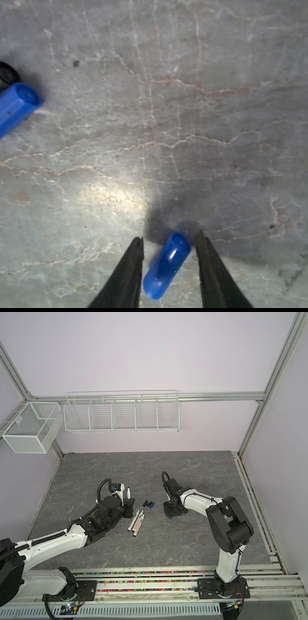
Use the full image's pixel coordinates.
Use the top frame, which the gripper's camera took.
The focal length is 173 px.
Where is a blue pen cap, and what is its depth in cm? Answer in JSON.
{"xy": [166, 266], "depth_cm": 9.3}
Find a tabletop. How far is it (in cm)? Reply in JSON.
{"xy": [267, 133], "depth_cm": 8.2}
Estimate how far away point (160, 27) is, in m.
0.08
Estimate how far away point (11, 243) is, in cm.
11.7
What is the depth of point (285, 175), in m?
0.09
